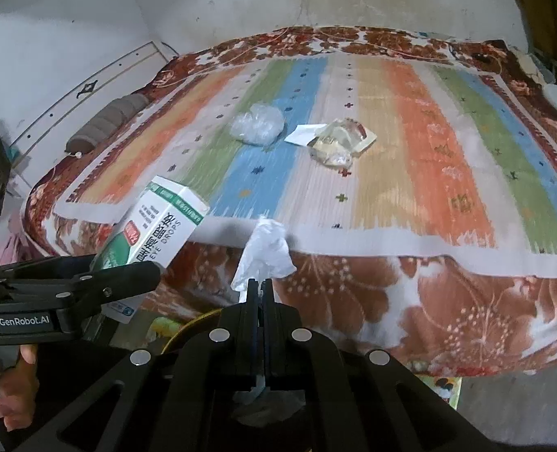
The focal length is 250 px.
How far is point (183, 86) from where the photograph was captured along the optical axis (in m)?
0.921

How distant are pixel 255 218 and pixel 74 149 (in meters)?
0.915

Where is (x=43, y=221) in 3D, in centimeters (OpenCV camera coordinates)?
(-69.5, -1.3, 50.3)

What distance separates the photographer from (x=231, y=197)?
386mm

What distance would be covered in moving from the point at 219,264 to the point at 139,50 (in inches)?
58.82

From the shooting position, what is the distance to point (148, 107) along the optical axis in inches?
33.75

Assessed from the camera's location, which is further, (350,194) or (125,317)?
(350,194)

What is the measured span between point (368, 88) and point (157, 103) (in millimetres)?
804

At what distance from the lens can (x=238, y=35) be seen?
3.555 ft

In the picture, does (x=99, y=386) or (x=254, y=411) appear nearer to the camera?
(x=99, y=386)

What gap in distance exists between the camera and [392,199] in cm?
32.0

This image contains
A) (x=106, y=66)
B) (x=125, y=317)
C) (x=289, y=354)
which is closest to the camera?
(x=289, y=354)

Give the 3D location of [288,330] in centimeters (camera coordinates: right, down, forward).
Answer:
(0.4, 3.7, 8.5)

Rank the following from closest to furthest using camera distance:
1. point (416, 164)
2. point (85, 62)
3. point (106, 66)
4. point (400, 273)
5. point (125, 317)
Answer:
1. point (125, 317)
2. point (400, 273)
3. point (416, 164)
4. point (85, 62)
5. point (106, 66)

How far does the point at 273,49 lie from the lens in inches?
37.06

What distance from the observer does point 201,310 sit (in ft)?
1.368

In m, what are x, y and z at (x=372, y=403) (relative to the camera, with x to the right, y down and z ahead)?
(0.028, 0.050, 0.054)

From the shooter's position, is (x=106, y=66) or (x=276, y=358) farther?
(x=106, y=66)

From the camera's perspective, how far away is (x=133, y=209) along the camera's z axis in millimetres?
168

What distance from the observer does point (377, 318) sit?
25.7 cm

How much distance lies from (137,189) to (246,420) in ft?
1.694

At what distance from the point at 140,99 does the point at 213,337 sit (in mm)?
1126

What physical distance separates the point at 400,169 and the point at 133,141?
719 mm
